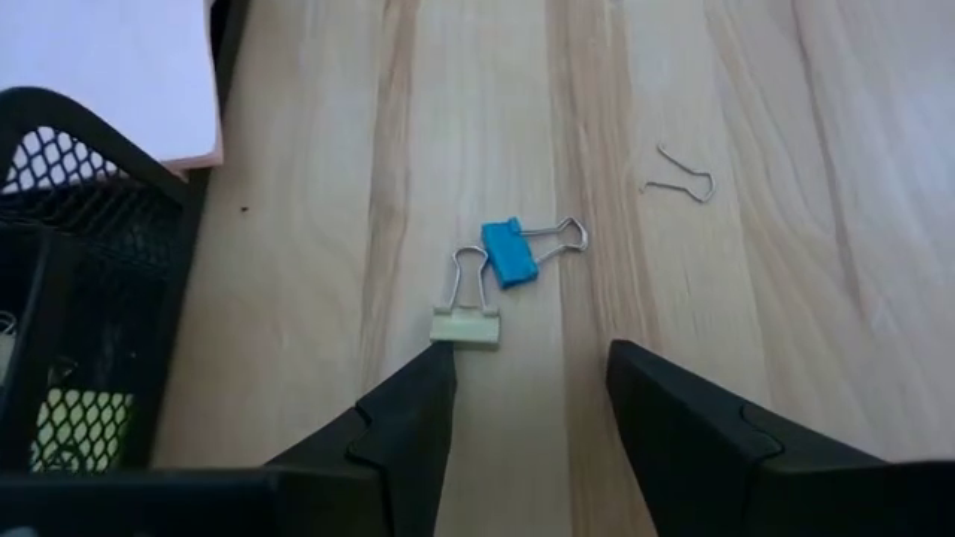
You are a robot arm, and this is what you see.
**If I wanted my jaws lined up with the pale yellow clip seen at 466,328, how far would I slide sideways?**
1.4 centimetres to the left

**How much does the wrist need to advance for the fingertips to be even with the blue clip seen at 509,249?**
1.4 centimetres

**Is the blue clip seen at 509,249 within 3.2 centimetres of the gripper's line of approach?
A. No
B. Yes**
B

